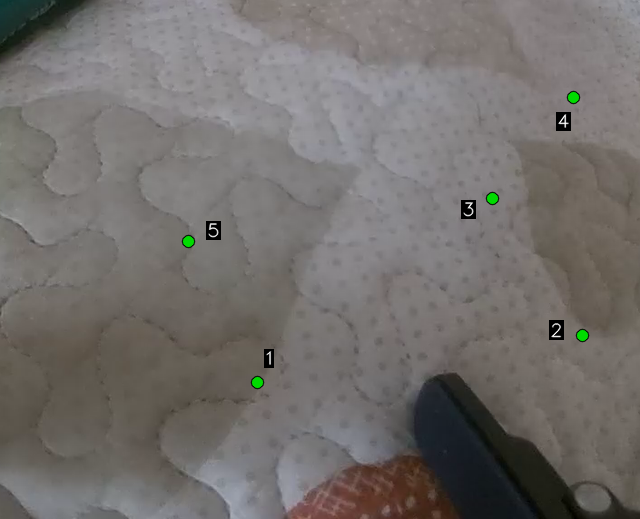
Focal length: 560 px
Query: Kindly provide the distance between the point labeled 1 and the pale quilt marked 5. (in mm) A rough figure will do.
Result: 37
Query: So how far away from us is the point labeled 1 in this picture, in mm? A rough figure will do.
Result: 111
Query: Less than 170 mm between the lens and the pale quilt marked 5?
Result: yes
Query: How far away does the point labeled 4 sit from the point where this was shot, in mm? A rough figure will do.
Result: 181
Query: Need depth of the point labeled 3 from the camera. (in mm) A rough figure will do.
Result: 149
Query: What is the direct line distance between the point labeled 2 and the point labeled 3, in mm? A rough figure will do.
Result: 45
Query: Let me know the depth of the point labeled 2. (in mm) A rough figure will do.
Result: 130
